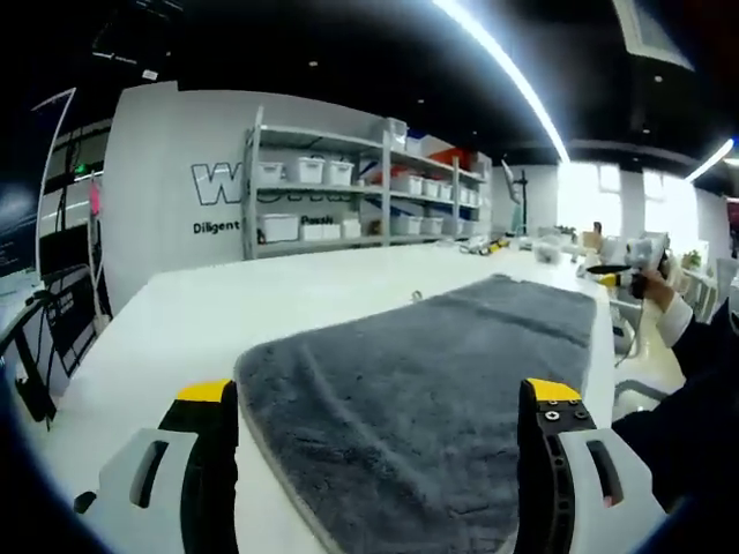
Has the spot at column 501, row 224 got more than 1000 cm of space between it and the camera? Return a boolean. False
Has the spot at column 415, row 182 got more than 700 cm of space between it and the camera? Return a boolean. False
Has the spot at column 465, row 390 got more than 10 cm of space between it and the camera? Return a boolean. True
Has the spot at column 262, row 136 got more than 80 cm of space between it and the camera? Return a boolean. True
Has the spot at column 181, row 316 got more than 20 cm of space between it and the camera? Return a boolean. True
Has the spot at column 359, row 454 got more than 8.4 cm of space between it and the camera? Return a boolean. True
